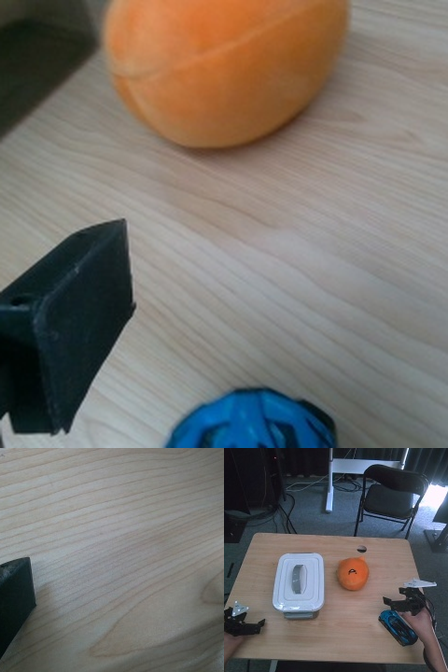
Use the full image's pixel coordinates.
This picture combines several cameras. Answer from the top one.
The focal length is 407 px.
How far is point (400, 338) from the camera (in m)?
0.182
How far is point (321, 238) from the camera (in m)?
0.214
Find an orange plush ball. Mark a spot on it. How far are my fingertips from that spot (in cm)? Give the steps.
Where the fingertips would meet: at (287, 247), depth ≈ 11.2 cm
Orange plush ball: at (224, 64), depth ≈ 18.2 cm
Forward = object depth - fingertip depth = 18.2 - 11.2 = 7.0 cm
Right of the fingertips ≈ -2.2 cm
Down from the fingertips ≈ -7.8 cm
Distance = √(forward² + right² + down²) = √(7.0² + (-2.2)² + (-7.8)²) = 10.7 cm
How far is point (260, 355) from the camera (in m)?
0.186
